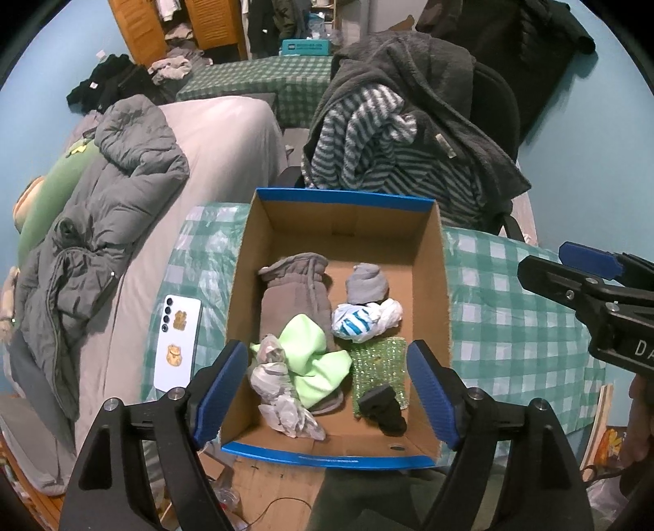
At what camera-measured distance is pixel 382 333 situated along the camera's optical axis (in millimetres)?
336

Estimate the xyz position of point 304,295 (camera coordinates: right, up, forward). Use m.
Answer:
(-0.026, -0.024, 0.305)

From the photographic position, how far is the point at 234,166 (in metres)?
0.823

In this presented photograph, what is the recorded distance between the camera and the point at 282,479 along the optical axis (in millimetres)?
830

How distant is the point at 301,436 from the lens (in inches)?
10.34

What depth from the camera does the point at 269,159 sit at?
1050mm

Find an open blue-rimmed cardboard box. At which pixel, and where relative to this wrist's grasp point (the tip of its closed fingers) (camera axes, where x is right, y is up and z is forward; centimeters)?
(444,286), offset (12.7, 2.2, 11.9)

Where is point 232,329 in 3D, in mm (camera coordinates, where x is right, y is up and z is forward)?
(-98, -57, 249)

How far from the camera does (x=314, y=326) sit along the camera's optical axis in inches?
11.27

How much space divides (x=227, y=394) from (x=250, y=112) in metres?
1.123

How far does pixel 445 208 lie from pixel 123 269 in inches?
38.91

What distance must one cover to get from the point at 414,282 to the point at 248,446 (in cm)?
30.4

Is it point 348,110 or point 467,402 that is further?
point 348,110

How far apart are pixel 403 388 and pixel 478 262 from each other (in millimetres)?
242

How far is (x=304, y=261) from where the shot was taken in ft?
1.007

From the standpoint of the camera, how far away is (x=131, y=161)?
62.1cm

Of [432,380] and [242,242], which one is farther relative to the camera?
[242,242]

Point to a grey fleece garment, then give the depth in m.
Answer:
(296, 294), 0.301 m
